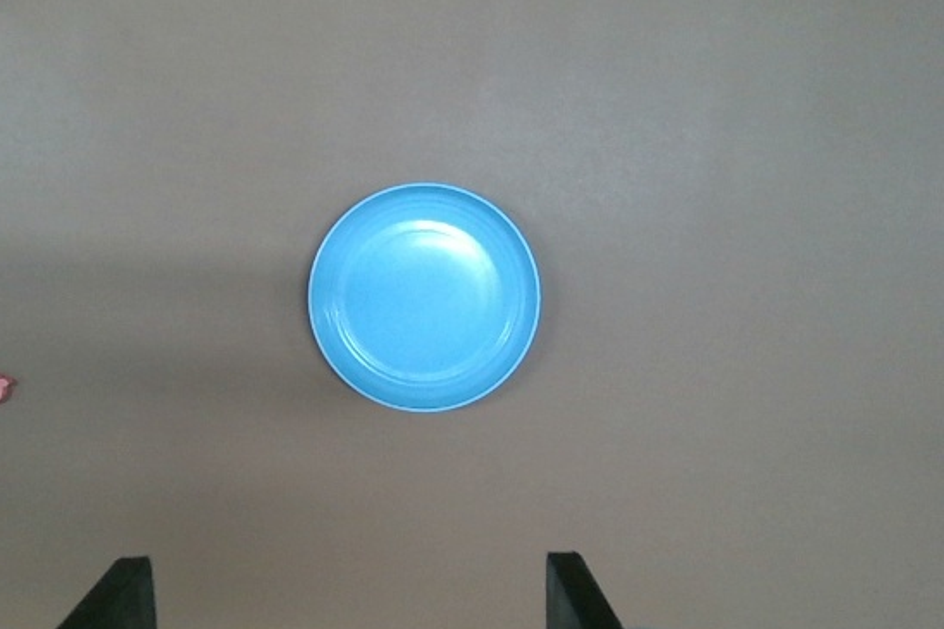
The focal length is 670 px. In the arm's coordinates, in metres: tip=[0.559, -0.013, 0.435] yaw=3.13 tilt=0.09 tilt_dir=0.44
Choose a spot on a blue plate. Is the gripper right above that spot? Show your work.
Blue plate: pixel (424, 298)
Where the gripper would land: (417, 312)
Gap right in the image ~ 0.006 m
Gap up in the image ~ 0.012 m
Image right, in the arm's axes = (cos(yaw), sin(yaw)) = (cos(3.13), sin(3.13)) = (-1.000, 0.012)
Image up, in the arm's axes = (-sin(yaw), cos(yaw)) = (-0.012, -1.000)
Move = gap right * image right + gap up * image up = 0.006 * (-1.000, 0.012) + 0.012 * (-0.012, -1.000) = (-0.006, -0.012) m
New position = tip + move = (0.559, -0.013) + (-0.006, -0.012) = (0.553, -0.025) m
Distance to move = sqrt((-0.006)**2 + (-0.012)**2) = 0.013 m
Lined up (within 0.02 m)? 0.013 < 0.02, so yes
